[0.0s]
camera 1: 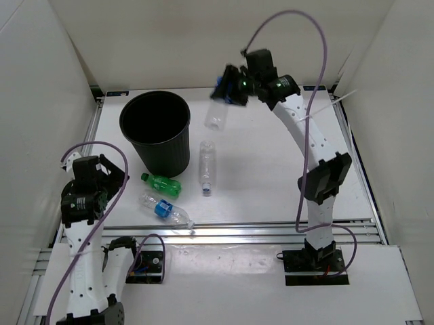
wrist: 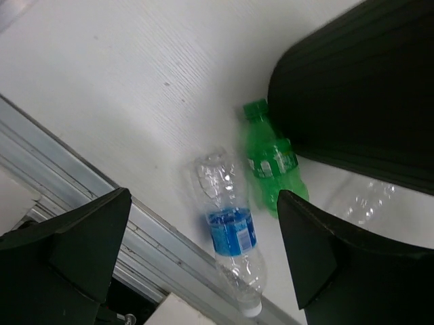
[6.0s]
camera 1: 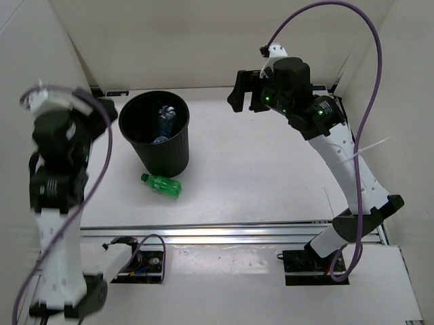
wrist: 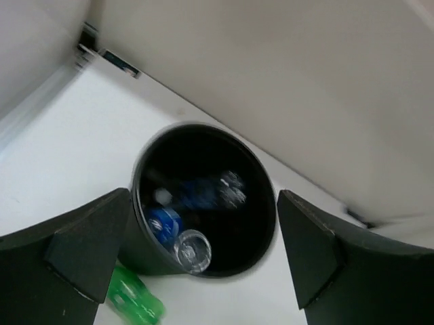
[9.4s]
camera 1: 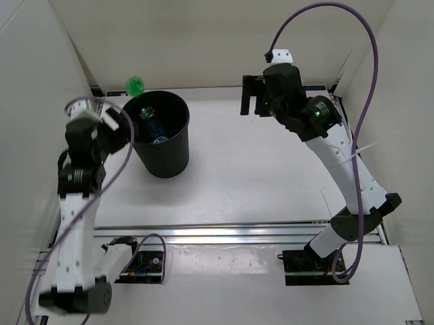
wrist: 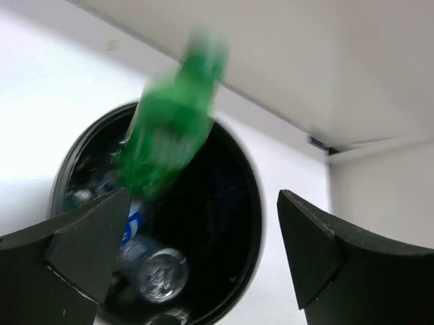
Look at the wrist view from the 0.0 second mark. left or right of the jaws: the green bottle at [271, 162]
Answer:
right
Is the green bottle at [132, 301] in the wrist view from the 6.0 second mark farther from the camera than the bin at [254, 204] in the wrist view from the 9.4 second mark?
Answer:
yep
